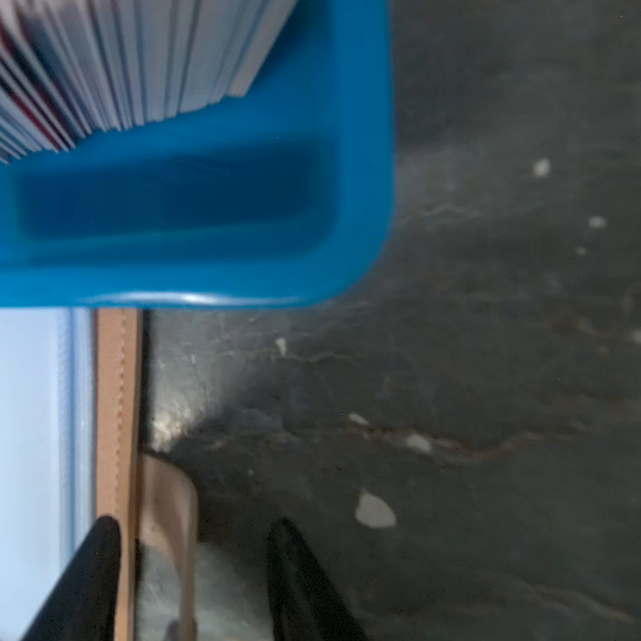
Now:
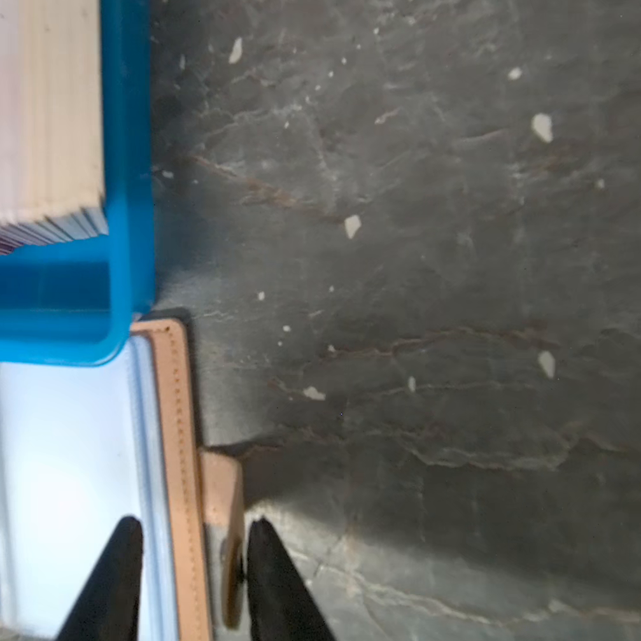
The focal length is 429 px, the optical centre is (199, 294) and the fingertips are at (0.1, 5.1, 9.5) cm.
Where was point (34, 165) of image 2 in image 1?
out of view
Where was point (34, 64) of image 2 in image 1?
out of view
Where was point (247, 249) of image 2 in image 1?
[510, 82]
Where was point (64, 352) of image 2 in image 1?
[222, 284]
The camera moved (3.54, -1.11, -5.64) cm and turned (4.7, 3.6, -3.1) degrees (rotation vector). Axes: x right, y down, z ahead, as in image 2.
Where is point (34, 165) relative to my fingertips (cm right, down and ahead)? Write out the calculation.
Match in image 1: out of view, so can't triangulate
Depth by eye ~ 9.9 cm
Right of the camera ~ -3.8 cm
Down from the camera ~ -2.8 cm
Offset = (right, down, depth) - fingertips = (-3.8, -2.8, 9.9) - (0.1, 5.1, 9.5) = (-3.9, -7.9, 0.4) cm
Between the fingers? no
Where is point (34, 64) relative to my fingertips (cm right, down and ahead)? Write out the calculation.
Match in image 1: out of view, so can't triangulate
Depth by eye ~ 9.8 cm
Right of the camera ~ -3.8 cm
Down from the camera ~ -4.9 cm
Offset = (right, down, depth) - fingertips = (-3.8, -4.9, 9.8) - (0.1, 5.1, 9.5) = (-3.9, -10.0, 0.3) cm
Between the fingers? no
